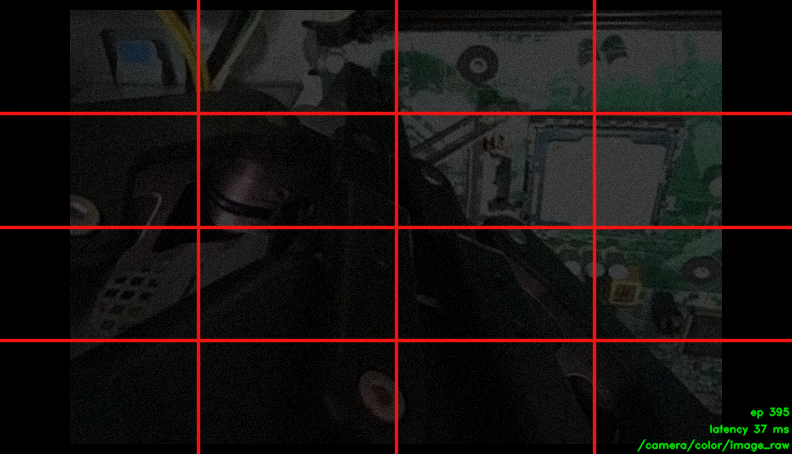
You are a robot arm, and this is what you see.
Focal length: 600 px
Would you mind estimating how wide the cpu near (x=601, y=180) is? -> ~0.039m
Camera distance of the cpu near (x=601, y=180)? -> ~0.182m
